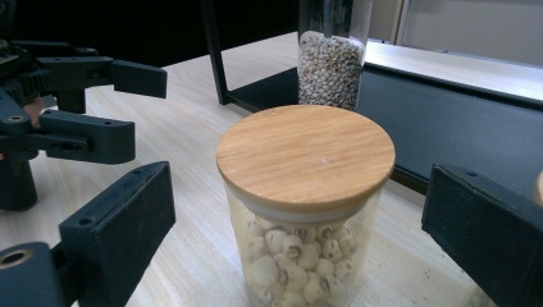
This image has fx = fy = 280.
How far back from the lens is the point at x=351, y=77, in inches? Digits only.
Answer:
10
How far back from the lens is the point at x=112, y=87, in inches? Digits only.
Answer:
17
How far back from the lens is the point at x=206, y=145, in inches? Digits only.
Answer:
11
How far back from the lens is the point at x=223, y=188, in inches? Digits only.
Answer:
9
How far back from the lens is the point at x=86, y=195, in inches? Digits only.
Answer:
9
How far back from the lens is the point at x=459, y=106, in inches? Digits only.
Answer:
12
